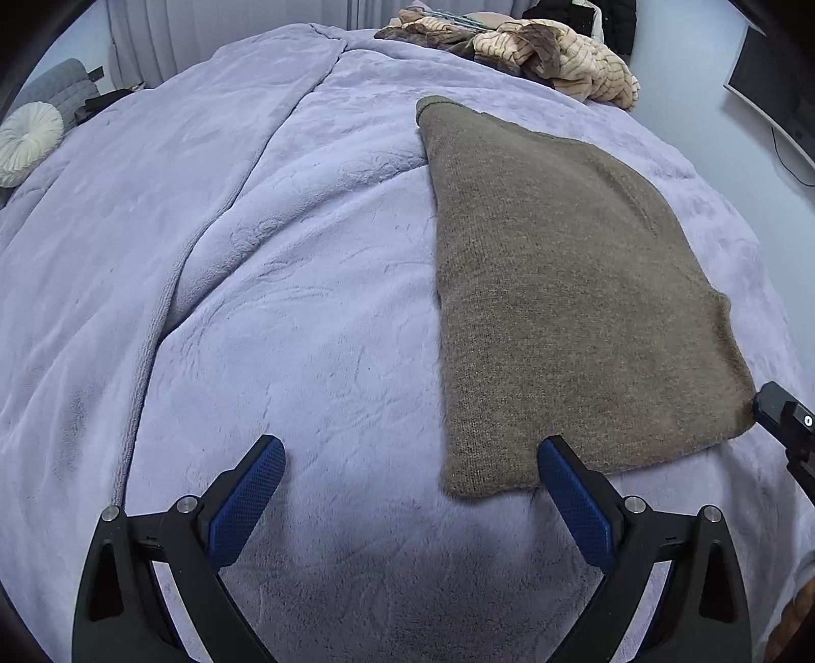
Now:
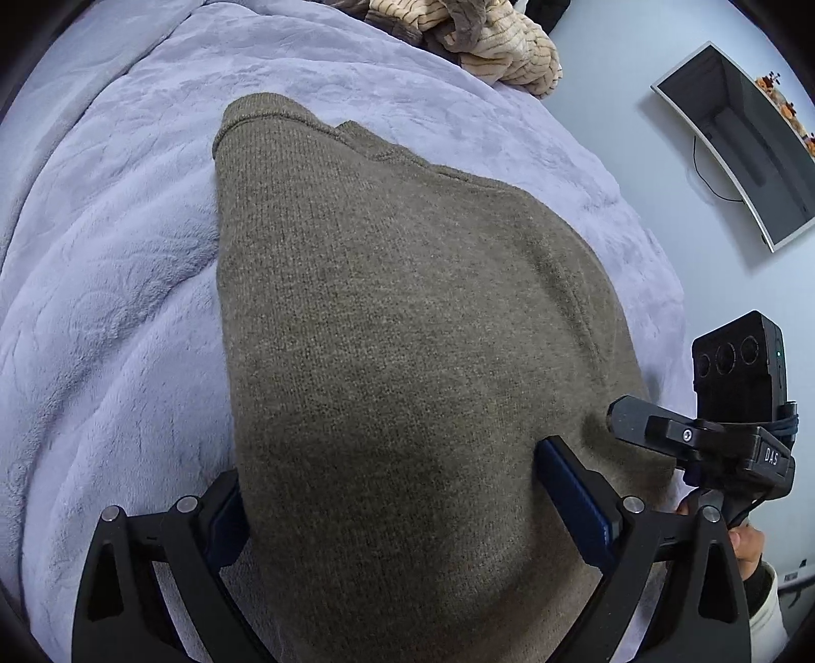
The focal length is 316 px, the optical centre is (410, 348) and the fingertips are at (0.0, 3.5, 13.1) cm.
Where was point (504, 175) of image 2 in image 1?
[579, 139]
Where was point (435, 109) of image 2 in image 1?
[534, 112]
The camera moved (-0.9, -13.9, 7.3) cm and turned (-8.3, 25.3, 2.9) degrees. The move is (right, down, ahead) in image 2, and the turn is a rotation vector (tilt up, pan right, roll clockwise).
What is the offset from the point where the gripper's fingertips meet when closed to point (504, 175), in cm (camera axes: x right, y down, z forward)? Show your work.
Same point in image 1: (579, 139)
Lens distortion: too large to triangulate
Depth ≈ 21.0 cm
Right of the camera ≈ 7.2 cm
Down from the camera ≈ -13.4 cm
Offset = (right, down, depth) - fingertips = (7.2, -13.4, 21.0) - (0.0, 3.5, 13.1) = (7.2, -16.9, 7.9) cm
If I closed now, would that point be between the fingertips? no
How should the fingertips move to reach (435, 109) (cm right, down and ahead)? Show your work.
Same point in image 1: (534, 112)
Lens distortion: too large to triangulate
Depth ≈ 19.4 cm
Right of the camera ≈ 1.9 cm
Down from the camera ≈ -18.6 cm
Offset = (right, down, depth) - fingertips = (1.9, -18.6, 19.4) - (0.0, 3.5, 13.1) = (1.9, -22.1, 6.3) cm
If I closed now, would that point be between the fingertips? no
